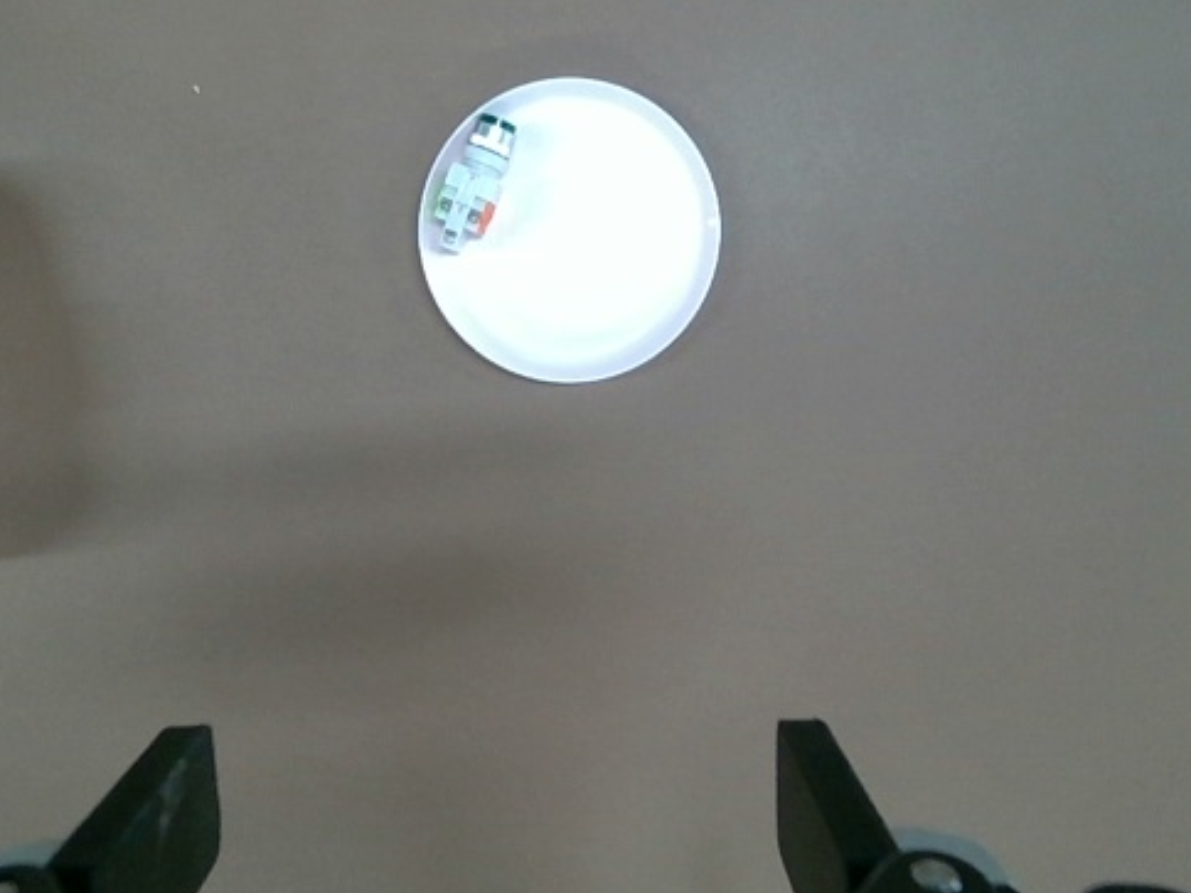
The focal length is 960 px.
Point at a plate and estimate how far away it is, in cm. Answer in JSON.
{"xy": [589, 269], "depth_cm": 59.8}
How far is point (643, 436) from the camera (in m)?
0.611
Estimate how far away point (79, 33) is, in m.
0.590
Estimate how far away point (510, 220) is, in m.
0.595
